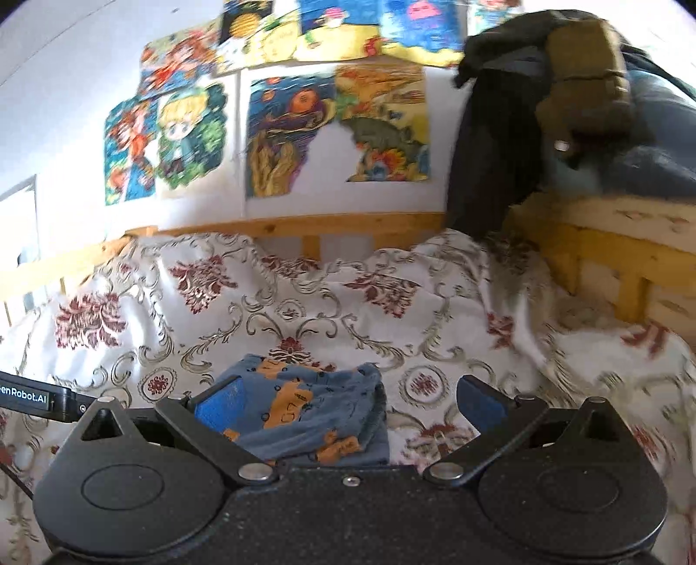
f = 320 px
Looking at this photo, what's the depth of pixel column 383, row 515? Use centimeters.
Maybe 4.5 cm.
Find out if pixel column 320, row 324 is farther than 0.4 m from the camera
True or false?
True
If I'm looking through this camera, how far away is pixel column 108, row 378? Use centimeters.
It's roughly 38.8 cm from the lens.
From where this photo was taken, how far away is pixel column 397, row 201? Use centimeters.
That's 88.9 cm.
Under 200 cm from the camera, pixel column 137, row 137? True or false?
True
